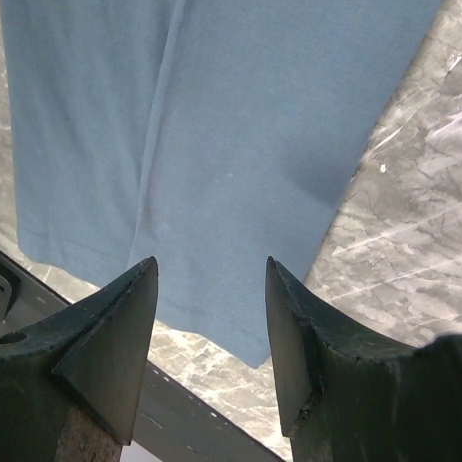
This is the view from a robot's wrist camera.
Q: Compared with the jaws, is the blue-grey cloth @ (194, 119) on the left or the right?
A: left
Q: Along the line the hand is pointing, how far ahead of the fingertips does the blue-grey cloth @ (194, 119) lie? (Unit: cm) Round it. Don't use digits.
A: eleven centimetres
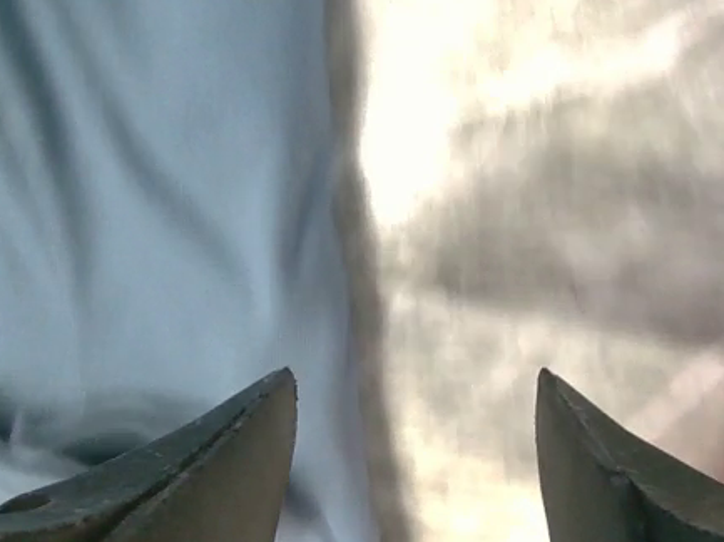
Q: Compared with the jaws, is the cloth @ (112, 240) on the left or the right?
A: left
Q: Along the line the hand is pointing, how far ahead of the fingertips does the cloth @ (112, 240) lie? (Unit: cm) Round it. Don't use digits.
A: six centimetres
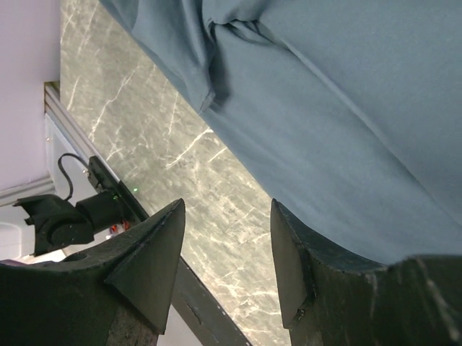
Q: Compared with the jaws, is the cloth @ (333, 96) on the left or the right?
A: right
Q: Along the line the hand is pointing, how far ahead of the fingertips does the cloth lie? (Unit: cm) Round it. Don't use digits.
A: ten centimetres
